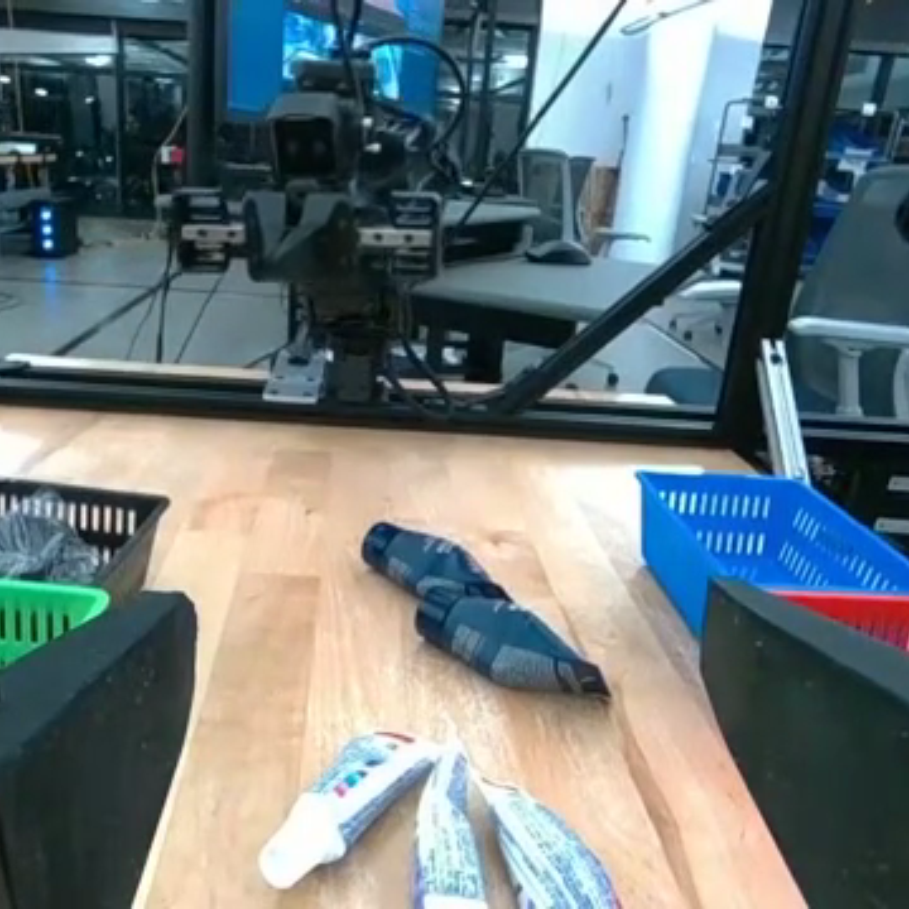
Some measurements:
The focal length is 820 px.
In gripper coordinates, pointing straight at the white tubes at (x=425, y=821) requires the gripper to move down.
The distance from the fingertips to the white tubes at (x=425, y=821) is 20 centimetres.
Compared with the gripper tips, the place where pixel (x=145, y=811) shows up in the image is lower.
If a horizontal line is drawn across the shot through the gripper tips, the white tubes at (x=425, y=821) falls below it.
